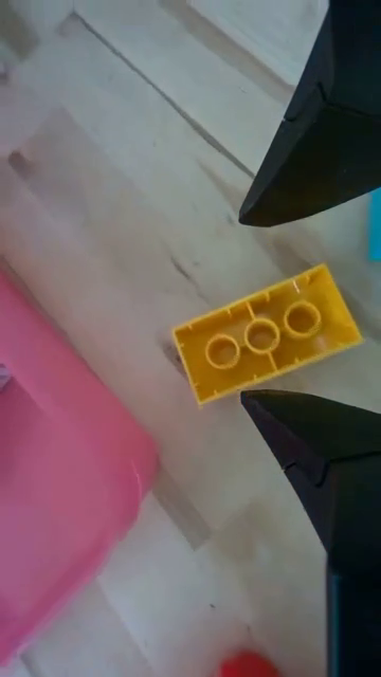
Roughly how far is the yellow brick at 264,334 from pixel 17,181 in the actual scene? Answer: 0.163 meters
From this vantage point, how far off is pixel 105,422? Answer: 0.118 meters
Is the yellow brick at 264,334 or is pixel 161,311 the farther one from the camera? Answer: Pixel 161,311
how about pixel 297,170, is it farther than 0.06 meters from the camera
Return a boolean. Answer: True
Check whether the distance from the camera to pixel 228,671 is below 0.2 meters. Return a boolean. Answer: True
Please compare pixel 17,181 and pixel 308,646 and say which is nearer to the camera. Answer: Pixel 308,646
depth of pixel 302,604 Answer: 0.132 meters
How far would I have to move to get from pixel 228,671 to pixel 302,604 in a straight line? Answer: 0.035 meters
